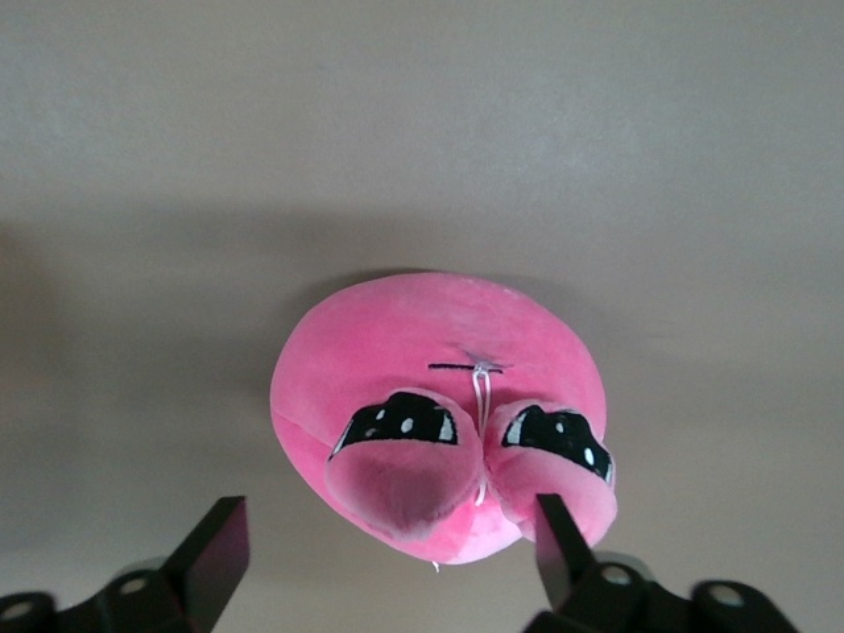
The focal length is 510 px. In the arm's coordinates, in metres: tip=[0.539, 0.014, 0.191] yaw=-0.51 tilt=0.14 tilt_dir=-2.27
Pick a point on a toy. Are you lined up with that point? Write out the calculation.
Toy: pixel (435, 401)
Where the gripper would land: (396, 471)
Error right in the image ≈ 0.015 m
Error up in the image ≈ 0.013 m
Image right, in the arm's axes = (cos(yaw), sin(yaw)) = (cos(-0.51), sin(-0.51)) = (0.873, -0.488)
Image up, in the arm's axes = (-sin(yaw), cos(yaw)) = (0.488, 0.873)
Move = error right × image right + error up × image up = 0.015 × (0.873, -0.488) + 0.013 × (0.488, 0.873) = (0.019, 0.004) m
Target = tip + move = (0.539, 0.014) + (0.019, 0.004) = (0.558, 0.018) m
Length of the move = √(0.019² + 0.004²) = 0.019 m
Lined up (within 0.02 m)? 0.019 < 0.02, so yes
